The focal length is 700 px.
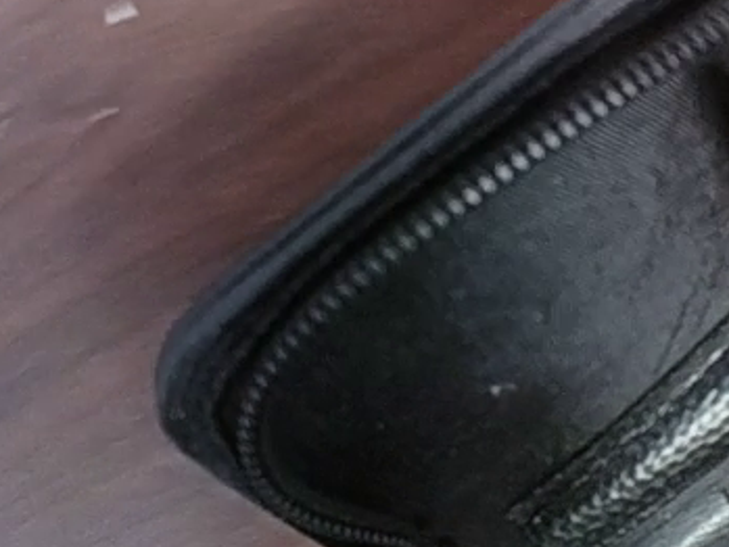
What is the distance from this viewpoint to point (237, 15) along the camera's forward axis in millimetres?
131

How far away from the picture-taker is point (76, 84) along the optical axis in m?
0.137

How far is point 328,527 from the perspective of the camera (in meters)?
0.098

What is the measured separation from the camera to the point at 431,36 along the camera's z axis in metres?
0.127

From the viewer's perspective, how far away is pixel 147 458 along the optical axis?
140 mm

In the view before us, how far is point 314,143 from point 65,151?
0.054 m

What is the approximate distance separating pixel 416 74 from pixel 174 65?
0.049 meters

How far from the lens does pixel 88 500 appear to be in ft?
0.470

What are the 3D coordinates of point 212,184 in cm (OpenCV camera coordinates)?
(-3.0, -1.7, 13.4)

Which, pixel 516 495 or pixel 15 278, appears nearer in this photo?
pixel 516 495

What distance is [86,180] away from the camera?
0.138m

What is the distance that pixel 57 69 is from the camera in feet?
0.450

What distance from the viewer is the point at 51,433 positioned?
143 millimetres

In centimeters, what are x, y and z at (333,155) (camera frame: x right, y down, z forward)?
(-0.6, -2.2, 13.1)

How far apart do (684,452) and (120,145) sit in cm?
12.5

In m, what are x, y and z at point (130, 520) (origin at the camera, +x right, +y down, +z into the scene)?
(-0.051, 0.054, 0.142)

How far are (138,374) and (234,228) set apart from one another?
37mm

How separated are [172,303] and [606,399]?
8.4 centimetres

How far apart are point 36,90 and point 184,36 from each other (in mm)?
37
